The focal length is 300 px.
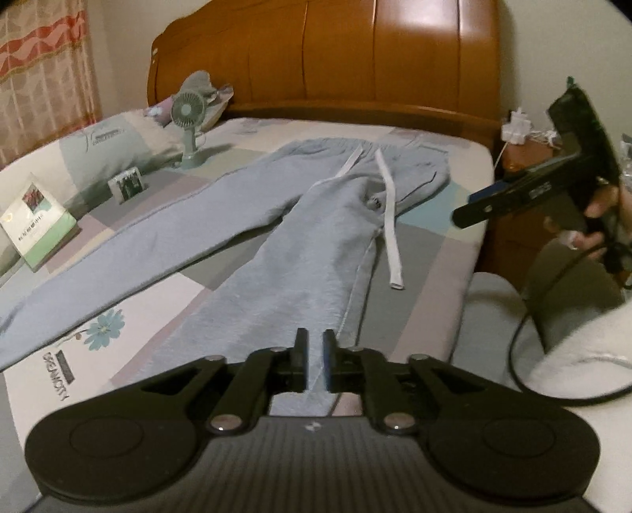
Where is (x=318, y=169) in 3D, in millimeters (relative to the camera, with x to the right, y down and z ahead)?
(11, -195, 571)

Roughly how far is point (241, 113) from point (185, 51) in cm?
55.2

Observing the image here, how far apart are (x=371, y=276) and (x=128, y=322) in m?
0.310

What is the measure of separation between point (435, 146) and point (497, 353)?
1.808ft

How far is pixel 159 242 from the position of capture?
43.6 cm

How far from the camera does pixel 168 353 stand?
0.899ft

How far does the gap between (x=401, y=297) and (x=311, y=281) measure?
10.2 centimetres

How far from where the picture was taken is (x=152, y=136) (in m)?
0.696

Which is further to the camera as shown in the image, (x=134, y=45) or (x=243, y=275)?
(x=134, y=45)

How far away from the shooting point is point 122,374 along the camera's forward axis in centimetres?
25.9

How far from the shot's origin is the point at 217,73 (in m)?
1.020

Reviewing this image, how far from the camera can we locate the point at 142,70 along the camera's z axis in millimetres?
1478

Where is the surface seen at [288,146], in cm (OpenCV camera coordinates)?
(-5.5, -27.9, 64.8)

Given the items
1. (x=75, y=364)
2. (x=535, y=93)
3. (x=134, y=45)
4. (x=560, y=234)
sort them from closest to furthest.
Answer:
(x=560, y=234) < (x=75, y=364) < (x=535, y=93) < (x=134, y=45)

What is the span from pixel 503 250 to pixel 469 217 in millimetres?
577

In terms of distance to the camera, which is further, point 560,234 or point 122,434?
point 560,234

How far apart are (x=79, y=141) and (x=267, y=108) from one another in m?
0.670

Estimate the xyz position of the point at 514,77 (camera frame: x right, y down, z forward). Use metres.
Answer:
(0.602, -0.563, 0.585)

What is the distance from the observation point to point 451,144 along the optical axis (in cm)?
65.4

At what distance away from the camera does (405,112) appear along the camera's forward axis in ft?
2.413

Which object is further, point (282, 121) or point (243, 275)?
point (282, 121)

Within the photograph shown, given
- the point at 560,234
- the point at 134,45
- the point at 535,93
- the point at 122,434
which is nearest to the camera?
the point at 122,434

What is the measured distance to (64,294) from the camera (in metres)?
0.359
